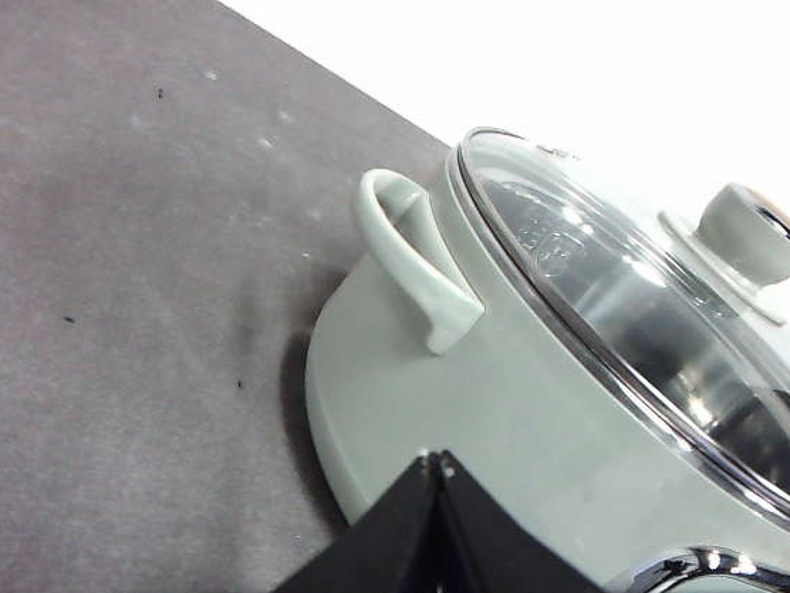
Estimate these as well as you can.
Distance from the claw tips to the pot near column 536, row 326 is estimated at 0.079 m.
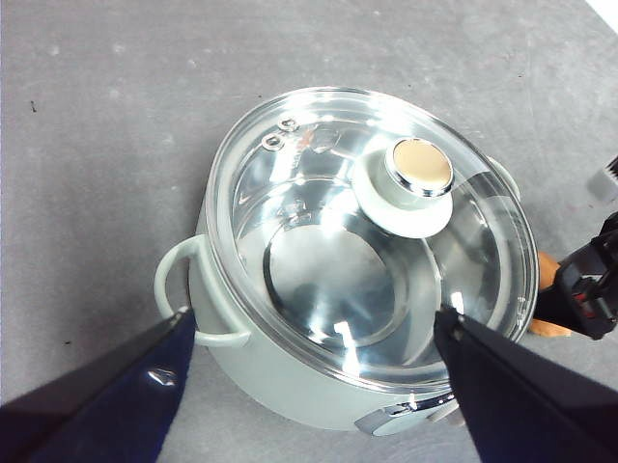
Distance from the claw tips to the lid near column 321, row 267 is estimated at 0.269 m.
